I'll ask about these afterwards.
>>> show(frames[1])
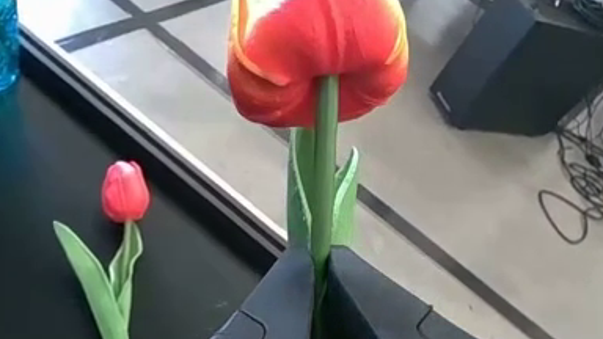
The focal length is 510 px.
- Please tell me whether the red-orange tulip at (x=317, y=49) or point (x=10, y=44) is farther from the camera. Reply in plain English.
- My answer is point (x=10, y=44).
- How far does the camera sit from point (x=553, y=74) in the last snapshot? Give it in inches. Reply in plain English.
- Point (x=553, y=74) in the last snapshot sits about 83.4 inches away.
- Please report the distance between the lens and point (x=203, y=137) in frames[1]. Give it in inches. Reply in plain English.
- Roughly 64.4 inches from the viewpoint.
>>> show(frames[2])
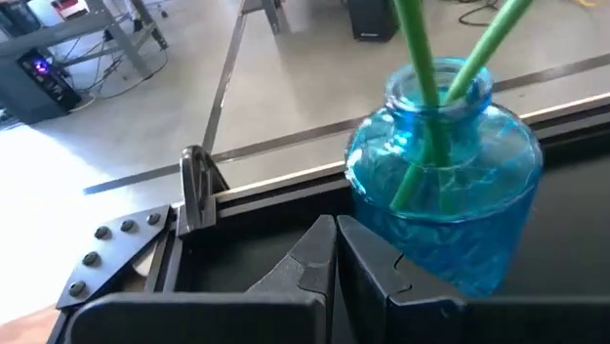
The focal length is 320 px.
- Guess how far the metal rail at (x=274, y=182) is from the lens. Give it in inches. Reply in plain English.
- Depth: 8.6 inches.
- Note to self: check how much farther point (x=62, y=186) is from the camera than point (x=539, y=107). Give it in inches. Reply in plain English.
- Roughly 20.9 inches farther from the camera.
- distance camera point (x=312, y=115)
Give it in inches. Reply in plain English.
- Close to 66.9 inches.
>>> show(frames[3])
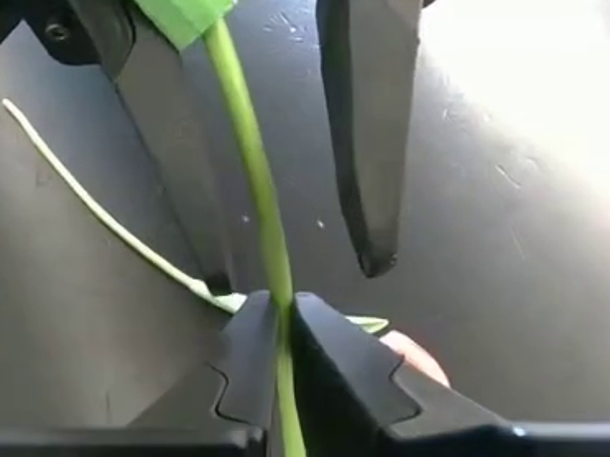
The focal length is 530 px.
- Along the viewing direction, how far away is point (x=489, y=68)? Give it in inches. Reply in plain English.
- Point (x=489, y=68) sits about 15.5 inches away.
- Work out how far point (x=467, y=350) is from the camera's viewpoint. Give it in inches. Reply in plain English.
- The camera is 11.6 inches from point (x=467, y=350).
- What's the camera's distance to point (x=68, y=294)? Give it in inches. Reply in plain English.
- Approximately 11.0 inches.
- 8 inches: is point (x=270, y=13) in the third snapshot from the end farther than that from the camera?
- no
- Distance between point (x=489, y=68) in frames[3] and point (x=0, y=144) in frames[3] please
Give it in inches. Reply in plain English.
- It's about 13.2 inches.
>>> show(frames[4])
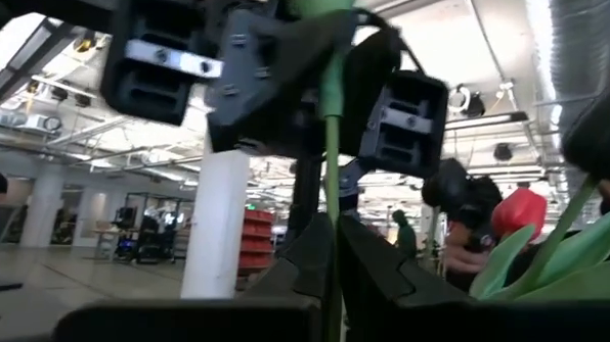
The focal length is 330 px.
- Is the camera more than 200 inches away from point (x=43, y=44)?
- no
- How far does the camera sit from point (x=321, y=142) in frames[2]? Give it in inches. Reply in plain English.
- Maybe 60.0 inches.
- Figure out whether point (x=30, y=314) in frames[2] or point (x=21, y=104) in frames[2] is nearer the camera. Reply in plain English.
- That's point (x=30, y=314) in frames[2].
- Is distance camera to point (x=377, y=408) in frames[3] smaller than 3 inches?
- yes
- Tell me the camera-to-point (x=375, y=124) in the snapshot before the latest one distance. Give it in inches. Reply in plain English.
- I'd estimate 3.3 inches.
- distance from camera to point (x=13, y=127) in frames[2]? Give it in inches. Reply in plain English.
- Roughly 103.1 inches from the viewpoint.
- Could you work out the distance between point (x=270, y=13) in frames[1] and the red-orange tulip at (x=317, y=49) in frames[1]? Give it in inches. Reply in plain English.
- Just about 0.4 inches.
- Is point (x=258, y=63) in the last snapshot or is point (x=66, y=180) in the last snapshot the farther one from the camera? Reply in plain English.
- My answer is point (x=66, y=180) in the last snapshot.
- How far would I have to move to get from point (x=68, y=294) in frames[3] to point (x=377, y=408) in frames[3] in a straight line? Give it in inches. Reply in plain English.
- Just about 10.1 inches.
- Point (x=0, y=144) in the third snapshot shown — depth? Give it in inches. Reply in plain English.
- I'd estimate 12.5 inches.
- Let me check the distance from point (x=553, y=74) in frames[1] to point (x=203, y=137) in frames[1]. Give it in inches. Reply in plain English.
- Estimated: 57.0 inches.
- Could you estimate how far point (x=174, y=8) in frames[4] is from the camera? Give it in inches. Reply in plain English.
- Roughly 6.4 inches.
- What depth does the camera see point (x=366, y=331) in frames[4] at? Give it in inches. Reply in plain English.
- Roughly 2.8 inches from the viewpoint.
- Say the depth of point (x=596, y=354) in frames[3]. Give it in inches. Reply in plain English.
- 11.9 inches from the camera.
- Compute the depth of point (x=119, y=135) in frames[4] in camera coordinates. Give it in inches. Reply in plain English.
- Looks like 203.1 inches.
